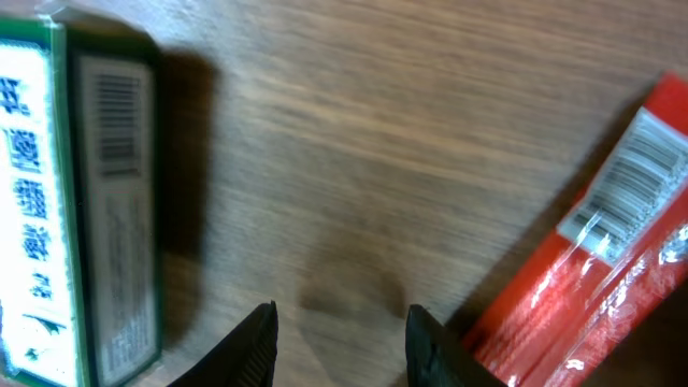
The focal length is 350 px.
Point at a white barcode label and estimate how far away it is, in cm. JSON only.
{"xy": [639, 181], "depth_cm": 7.9}
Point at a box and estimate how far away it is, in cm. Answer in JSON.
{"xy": [80, 269], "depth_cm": 7.9}
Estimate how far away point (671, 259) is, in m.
0.082
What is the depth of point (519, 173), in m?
0.088
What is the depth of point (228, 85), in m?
0.092
